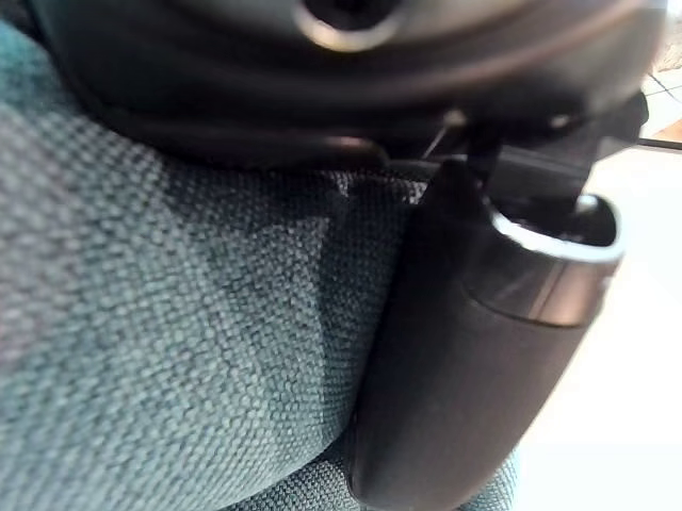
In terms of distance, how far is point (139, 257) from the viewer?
0.150ft

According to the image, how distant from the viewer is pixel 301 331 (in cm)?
5.8

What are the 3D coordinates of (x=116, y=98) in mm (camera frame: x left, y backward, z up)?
(33, -44, 24)

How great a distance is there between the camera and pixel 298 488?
0.255ft

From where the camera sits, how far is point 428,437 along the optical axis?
0.064m

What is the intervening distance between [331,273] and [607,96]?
0.051 meters

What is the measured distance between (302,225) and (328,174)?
0.012 meters

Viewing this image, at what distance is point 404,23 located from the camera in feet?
0.117

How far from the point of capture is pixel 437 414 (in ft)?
0.203

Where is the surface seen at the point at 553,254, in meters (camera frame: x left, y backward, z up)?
(-0.029, -0.047, 0.002)

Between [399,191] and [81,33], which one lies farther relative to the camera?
[399,191]

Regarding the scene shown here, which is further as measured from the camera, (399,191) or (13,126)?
(399,191)

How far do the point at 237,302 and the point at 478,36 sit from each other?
50mm

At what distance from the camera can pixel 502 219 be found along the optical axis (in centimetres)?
4.8

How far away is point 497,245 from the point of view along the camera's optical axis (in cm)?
4.8

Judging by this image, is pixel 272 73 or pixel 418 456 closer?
pixel 272 73

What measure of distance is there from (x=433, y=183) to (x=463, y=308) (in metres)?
0.023

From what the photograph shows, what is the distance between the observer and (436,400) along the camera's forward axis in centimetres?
6.1

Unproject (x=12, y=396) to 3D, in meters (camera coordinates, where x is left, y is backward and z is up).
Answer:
(0.041, -0.037, -0.015)

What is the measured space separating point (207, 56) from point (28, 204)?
2.8 cm

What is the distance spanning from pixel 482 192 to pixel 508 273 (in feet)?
0.044
